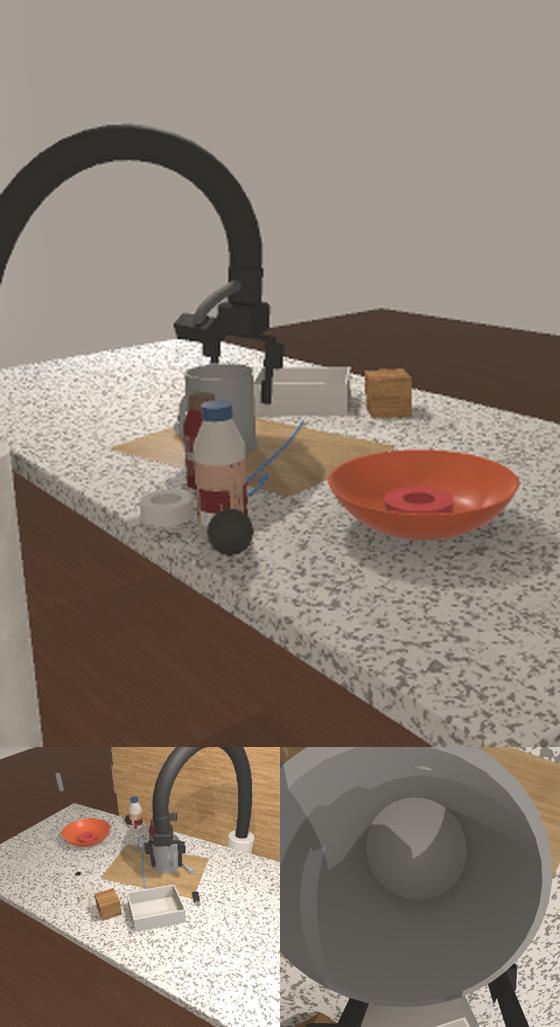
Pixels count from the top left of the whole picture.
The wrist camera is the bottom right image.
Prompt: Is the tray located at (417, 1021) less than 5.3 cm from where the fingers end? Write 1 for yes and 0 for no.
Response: 0

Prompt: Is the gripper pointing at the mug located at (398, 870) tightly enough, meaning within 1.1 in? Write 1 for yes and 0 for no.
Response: 0

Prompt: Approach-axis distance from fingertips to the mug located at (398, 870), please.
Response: 4.4 cm

